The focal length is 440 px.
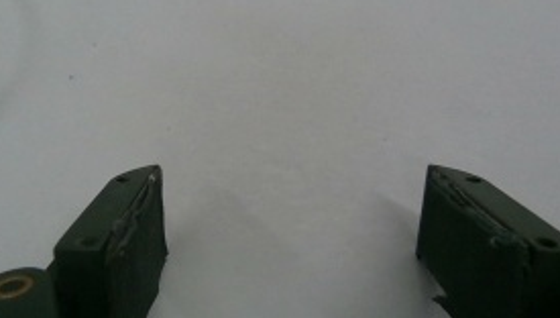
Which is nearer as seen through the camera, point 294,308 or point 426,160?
point 294,308

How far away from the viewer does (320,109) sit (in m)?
0.128

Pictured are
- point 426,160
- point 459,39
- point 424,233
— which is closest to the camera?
point 424,233

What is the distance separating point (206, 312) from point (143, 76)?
0.072 metres

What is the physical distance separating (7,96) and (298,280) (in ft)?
0.325

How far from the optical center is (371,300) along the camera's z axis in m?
0.104

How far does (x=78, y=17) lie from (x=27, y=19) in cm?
1.7

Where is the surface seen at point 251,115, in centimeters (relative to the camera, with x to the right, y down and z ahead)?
(-0.8, -1.2, 12.6)

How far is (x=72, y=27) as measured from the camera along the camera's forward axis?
139 millimetres

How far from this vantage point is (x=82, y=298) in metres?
0.063

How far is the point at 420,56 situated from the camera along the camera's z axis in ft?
0.457

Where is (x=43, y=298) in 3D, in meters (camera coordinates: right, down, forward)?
(-0.033, 0.019, 0.058)

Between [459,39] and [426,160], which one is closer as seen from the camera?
[426,160]

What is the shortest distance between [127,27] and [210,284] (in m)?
0.087

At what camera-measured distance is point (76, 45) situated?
0.135 metres

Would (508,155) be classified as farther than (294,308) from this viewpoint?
Yes

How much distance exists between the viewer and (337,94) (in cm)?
13.1

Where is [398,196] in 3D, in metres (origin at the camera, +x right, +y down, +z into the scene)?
(0.030, 0.010, 0.117)

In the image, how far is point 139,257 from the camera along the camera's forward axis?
76 mm

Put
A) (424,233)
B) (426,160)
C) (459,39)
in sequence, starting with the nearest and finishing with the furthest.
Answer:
(424,233) < (426,160) < (459,39)

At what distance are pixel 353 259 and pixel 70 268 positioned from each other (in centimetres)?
6.8

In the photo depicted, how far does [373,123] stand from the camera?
0.417 ft

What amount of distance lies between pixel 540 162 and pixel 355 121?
51 millimetres
